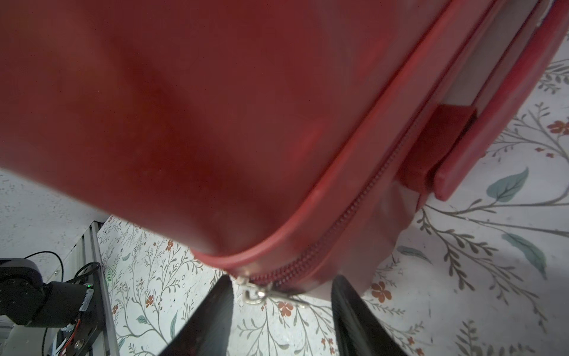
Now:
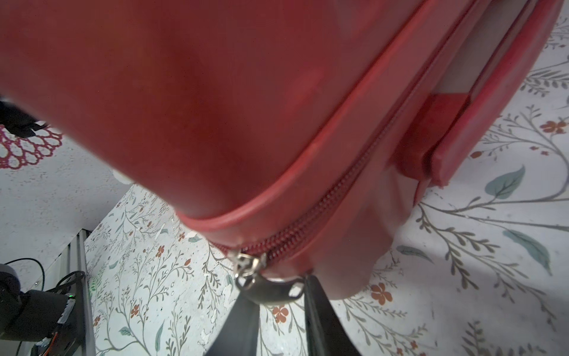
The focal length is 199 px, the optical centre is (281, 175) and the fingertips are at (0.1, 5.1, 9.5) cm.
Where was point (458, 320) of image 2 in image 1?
[454, 319]
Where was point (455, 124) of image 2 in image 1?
[459, 142]
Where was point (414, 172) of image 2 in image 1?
[417, 186]
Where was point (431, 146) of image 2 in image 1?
[434, 164]
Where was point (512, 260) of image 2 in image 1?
[509, 263]
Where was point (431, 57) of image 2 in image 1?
[435, 82]
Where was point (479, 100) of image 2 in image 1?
[484, 117]
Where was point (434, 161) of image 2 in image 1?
[436, 179]
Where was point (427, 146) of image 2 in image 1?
[431, 164]
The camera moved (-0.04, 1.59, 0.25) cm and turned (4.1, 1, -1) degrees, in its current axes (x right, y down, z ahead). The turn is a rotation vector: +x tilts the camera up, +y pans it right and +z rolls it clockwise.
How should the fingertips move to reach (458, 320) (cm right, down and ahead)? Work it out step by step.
Match in image 1: (454, 319)
Lens distortion: small
With the camera's turn undone = (454, 319) rotated by (-4.1, -1, 1) degrees = (455, 343)
Parallax in y = 343 - 320 = 23 px
Pixels from centre = 343 - 175 = 168 px
Depth = (focal length * move down - pixels from centre * move ahead) / parallax = (199 * 1.59 - 168 * 0.25) / 23 = (316.41 - 42) / 23 = 274.41 / 23 = 11.9 cm
Right of the camera: about 10.6 cm
Down from the camera: about 8.1 cm
Offset = (right, down, depth) - fingertips = (10.6, 8.1, 11.9) - (0.1, 5.1, 9.5) = (10.5, 3.0, 2.4) cm
Between the fingers? no
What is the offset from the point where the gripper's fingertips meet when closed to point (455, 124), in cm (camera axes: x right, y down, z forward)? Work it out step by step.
Match in image 1: (459, 142)
Lens distortion: small
With the camera's turn undone = (459, 142) rotated by (-4.1, -1, 1) degrees = (452, 160)
Parallax in y = 160 - 124 = 36 px
Pixels from centre = 160 - 175 = -15 px
Depth = (focal length * move down - pixels from centre * move ahead) / parallax = (199 * 1.59 - (-15) * 0.25) / 36 = (316.41 - (-3.75)) / 36 = 320.16 / 36 = 8.9 cm
Right of the camera: about 7.8 cm
Down from the camera: about -2.1 cm
Offset = (right, down, depth) - fingertips = (7.8, -2.1, 8.9) - (0.1, 5.1, 9.5) = (7.7, -7.2, -0.6) cm
Between the fingers? no
